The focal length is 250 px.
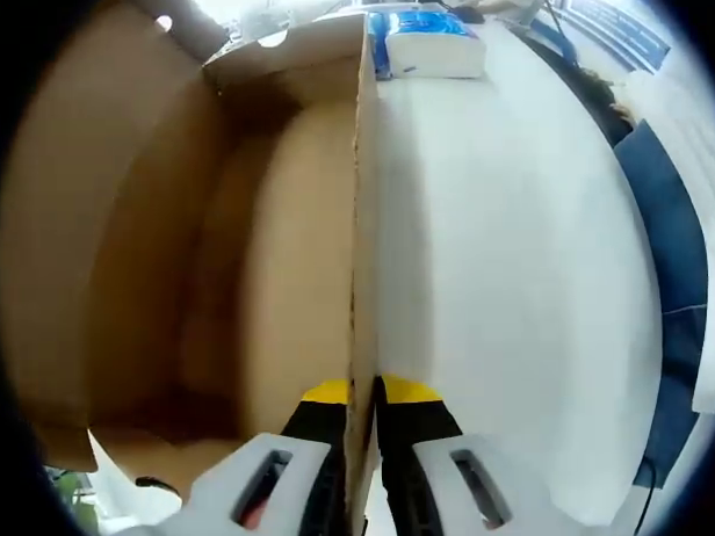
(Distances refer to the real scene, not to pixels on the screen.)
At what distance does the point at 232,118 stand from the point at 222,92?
0.114 feet

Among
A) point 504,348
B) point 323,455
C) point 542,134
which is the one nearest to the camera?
point 323,455

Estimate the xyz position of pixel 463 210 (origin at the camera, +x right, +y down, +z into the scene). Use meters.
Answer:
(0.068, -0.037, 0.145)

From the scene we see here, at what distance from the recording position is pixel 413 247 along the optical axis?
0.470ft

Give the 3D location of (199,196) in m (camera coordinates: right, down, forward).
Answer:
(-0.133, -0.060, 0.168)

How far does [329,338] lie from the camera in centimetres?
13.1

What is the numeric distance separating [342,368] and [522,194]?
0.547ft

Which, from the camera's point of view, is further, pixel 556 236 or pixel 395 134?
pixel 395 134

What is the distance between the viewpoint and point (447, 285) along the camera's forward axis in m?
0.133

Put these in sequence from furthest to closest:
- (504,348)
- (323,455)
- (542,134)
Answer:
(542,134) → (504,348) → (323,455)

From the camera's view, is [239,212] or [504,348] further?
[239,212]

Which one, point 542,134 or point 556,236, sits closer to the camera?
point 556,236

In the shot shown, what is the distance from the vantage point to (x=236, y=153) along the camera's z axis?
7.58 inches

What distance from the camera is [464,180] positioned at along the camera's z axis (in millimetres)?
152

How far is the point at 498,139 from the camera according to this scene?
0.159 m

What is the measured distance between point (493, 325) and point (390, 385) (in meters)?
0.071

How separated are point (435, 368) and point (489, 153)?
0.160 metres

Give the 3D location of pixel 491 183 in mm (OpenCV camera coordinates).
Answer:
(94, -60, 148)

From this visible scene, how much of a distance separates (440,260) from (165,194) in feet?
0.646

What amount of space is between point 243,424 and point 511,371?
167mm

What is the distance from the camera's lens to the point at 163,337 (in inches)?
5.18

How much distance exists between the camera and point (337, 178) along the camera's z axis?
6.39 inches

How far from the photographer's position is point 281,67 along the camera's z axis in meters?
0.149
